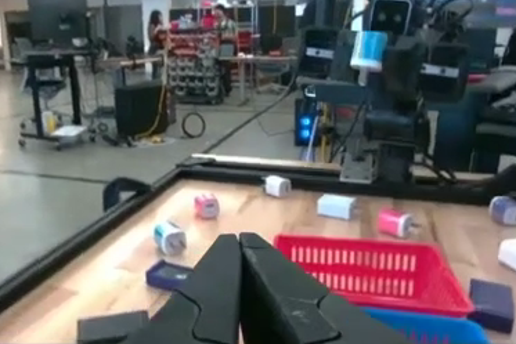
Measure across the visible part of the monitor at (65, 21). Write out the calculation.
True size ≈ 46.2 cm
Opposite edges: (31, 21), (87, 21)
Apparent size = 87 − 31 = 56 px
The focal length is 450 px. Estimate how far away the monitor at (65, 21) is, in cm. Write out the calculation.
Depth = focal length × true size / apparent size = 450 × 46.2 / 56 = 371.2 cm
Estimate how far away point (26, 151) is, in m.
4.226
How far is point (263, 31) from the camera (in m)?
4.901
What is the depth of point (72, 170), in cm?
362.4
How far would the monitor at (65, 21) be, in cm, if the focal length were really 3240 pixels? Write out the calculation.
Depth = focal length × true size / apparent size = 3240 × 46.2 / 56 = 2673.0 cm
